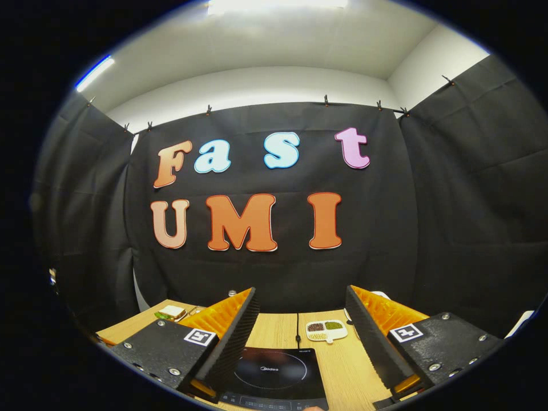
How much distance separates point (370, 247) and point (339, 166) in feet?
1.636

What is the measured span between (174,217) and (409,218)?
1.281 m

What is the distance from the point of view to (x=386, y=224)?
2.624ft

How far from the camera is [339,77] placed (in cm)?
135.5

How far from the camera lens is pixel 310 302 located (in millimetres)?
790

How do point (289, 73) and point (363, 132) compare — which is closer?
point (363, 132)

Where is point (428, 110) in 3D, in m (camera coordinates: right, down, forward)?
(0.901, -0.679, 0.654)

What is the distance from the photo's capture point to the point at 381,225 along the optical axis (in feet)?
2.647

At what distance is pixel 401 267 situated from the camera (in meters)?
0.736

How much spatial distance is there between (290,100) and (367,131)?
0.742 metres

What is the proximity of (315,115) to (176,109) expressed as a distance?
137.0cm

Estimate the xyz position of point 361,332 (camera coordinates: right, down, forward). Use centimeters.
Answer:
(5.5, 9.8, 8.4)

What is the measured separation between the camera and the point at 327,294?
0.785m

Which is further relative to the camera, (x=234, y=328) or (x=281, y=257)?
(x=281, y=257)

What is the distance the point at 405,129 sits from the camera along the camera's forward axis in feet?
2.922

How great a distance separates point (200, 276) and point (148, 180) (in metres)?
0.749

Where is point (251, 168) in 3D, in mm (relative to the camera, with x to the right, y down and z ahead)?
(-122, -223, 945)

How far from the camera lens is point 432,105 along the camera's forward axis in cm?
61.1

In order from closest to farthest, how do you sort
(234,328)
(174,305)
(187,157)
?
(234,328) → (174,305) → (187,157)

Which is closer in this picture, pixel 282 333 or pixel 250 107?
pixel 282 333

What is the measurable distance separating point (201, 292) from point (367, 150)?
1.300 meters

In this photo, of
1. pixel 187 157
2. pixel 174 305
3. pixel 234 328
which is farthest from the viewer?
pixel 187 157

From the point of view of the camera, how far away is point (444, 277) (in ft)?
1.714
